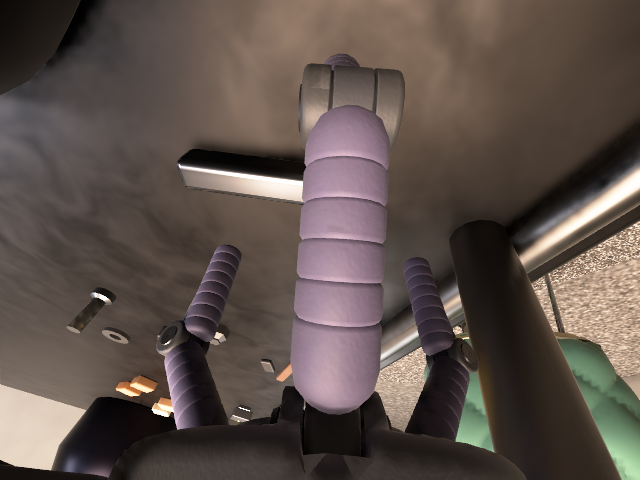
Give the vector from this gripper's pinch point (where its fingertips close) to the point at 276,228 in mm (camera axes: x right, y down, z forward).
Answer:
(-41, 1, 109)

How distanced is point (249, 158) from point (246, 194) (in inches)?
0.95

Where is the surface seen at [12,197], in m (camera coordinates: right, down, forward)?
(-0.305, -0.042, 0.276)

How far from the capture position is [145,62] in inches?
6.54

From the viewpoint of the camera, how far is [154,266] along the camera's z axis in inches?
12.38

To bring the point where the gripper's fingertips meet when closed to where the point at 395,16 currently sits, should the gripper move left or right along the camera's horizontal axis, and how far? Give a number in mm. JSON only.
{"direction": "right", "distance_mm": 32}

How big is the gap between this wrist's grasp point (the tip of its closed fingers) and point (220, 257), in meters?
0.056

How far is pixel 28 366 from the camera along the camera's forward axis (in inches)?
30.33

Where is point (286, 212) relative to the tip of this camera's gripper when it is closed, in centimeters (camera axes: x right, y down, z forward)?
(-3.0, -1.1, 9.5)

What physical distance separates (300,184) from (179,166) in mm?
82

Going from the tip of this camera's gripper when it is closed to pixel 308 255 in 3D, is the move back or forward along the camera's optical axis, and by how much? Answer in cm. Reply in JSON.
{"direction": "back", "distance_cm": 9.0}

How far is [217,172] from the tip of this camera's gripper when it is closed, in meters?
0.093

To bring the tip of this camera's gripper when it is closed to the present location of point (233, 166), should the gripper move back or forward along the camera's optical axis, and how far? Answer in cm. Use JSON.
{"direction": "forward", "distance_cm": 5.0}

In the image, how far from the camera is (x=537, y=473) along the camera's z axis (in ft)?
0.331

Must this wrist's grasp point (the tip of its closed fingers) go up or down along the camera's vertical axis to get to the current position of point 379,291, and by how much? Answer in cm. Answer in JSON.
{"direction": "down", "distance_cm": 1.9}

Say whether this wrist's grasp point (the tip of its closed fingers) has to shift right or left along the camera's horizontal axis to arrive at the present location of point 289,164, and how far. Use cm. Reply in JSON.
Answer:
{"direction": "left", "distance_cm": 2.3}

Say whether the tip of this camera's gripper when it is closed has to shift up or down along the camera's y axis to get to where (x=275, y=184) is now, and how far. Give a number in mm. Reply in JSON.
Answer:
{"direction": "up", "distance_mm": 24}

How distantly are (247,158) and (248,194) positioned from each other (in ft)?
0.079

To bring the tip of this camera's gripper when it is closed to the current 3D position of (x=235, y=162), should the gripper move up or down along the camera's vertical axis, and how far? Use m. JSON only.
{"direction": "up", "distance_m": 0.040}

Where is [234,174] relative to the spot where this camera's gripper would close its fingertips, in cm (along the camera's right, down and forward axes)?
(-5.9, -3.1, 5.0)
